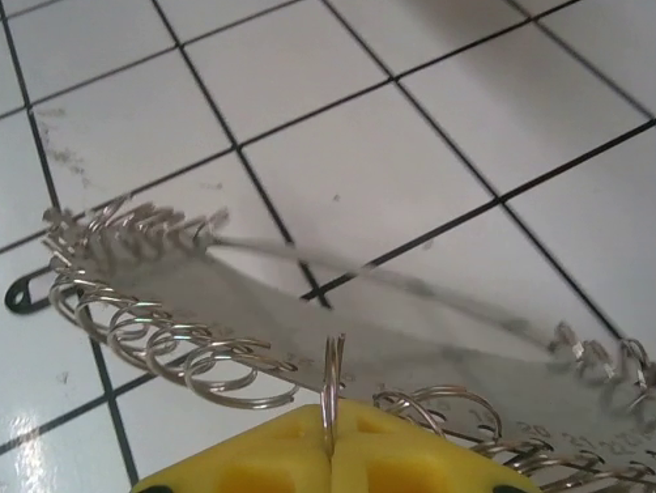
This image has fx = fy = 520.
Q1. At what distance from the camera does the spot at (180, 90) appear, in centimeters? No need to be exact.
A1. 31 centimeters

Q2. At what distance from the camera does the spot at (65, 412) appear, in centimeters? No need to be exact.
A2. 22 centimeters

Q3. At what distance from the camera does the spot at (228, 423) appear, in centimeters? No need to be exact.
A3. 21 centimeters

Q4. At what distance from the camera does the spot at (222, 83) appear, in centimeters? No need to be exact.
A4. 31 centimeters

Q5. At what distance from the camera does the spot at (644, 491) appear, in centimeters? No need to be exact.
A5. 18 centimeters

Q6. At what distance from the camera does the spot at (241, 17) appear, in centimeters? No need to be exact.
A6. 34 centimeters

